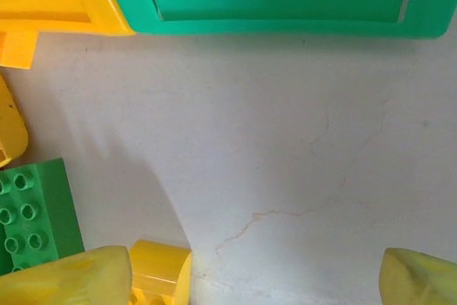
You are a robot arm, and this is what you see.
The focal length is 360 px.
Query: If this image were split down the middle into two tiles, which tile would lack the green lego at 37,216, left or right?
(A) right (B) left
Result: A
Query: To move the green lego at 37,216 away from the middle of the image, do I slide it left or right?
(A) right (B) left
Result: B
